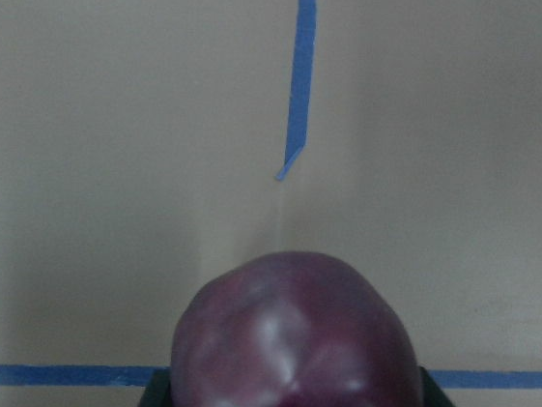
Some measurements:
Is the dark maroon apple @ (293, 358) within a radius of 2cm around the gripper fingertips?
no
